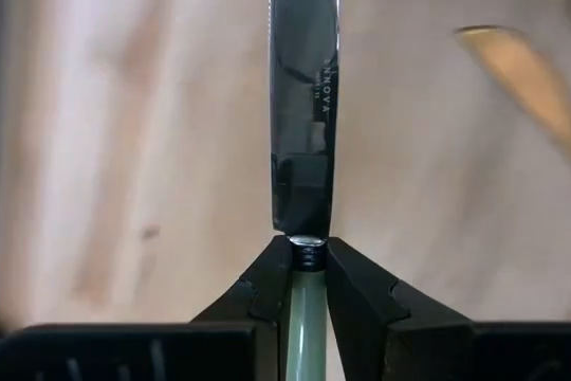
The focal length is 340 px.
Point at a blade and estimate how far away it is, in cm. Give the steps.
Pixel: (304, 116)
Opposite edges: (271, 119), (335, 119)
Size in pixels = 335 - 271 = 64 px
Real size ≈ 1.7 cm
Distance from the camera = focal length · real size / size in pixels = 340 · 1.7 / 64 = 9.0 cm
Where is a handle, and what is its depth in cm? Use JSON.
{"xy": [304, 291], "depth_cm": 9.7}
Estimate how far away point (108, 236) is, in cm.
18.6
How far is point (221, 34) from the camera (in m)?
0.147
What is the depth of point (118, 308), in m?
0.196
